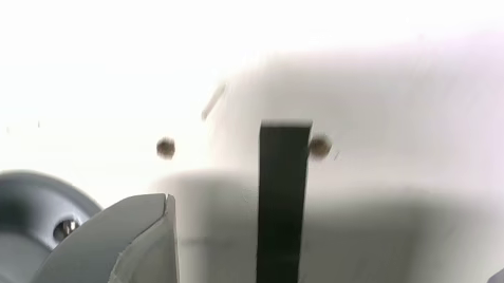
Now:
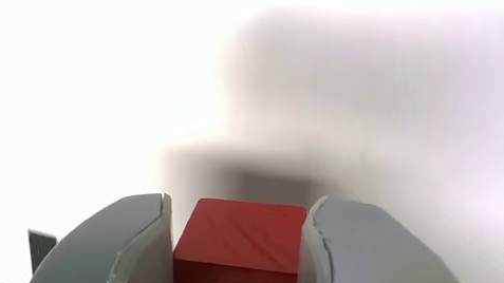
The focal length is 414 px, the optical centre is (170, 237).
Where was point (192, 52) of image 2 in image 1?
out of view
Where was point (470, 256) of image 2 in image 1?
out of view
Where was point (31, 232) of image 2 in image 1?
[264, 126]
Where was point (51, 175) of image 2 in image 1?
out of view
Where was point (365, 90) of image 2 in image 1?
out of view
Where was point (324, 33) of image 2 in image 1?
out of view
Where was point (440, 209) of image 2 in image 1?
out of view
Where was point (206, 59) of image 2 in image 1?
out of view
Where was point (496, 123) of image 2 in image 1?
out of view
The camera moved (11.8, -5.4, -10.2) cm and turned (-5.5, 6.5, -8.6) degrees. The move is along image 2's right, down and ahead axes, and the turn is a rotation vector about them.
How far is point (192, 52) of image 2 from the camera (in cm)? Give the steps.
Match in image 1: out of view, so can't triangulate
Estimated depth: about 19.1 cm
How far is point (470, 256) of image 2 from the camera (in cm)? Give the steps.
Match in image 1: out of view, so can't triangulate
Estimated depth: about 21.5 cm
